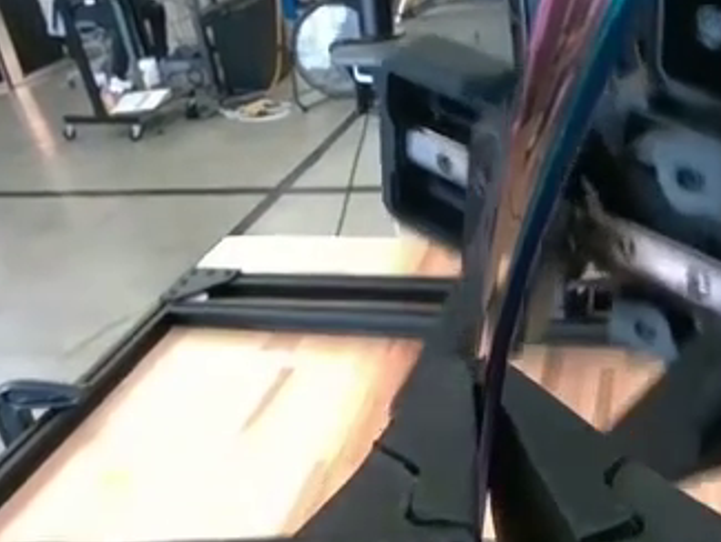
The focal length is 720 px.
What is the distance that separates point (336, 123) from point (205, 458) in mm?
3576

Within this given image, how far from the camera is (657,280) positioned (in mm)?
179

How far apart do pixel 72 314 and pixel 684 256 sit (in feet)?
8.847

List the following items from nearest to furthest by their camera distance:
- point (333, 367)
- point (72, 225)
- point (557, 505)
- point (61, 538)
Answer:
point (557, 505), point (61, 538), point (333, 367), point (72, 225)

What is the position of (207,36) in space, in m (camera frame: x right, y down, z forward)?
(-0.886, -1.373, 4.292)

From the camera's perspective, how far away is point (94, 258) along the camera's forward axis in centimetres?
299.0

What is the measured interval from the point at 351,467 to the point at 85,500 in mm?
190

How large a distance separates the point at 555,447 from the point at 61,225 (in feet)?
11.661

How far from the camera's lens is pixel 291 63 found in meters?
4.550

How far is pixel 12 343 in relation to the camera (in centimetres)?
251.8

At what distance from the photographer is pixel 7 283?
2.940 metres

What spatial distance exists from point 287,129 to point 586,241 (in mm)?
3918

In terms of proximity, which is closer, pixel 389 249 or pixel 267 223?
pixel 389 249

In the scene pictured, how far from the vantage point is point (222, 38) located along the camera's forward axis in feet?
14.242

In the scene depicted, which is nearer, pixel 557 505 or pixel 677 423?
pixel 557 505

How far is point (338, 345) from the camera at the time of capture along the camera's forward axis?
2.076ft

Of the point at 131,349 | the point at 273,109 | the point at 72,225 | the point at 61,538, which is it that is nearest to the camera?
the point at 61,538

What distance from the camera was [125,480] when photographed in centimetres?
53.3

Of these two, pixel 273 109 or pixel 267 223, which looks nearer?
pixel 267 223

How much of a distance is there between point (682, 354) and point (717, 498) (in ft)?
1.103

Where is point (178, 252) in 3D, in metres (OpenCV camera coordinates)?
(-0.711, -0.075, 2.918)

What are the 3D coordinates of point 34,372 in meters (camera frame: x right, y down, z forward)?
(-1.015, 0.316, 2.341)

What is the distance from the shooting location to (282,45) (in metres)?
4.505
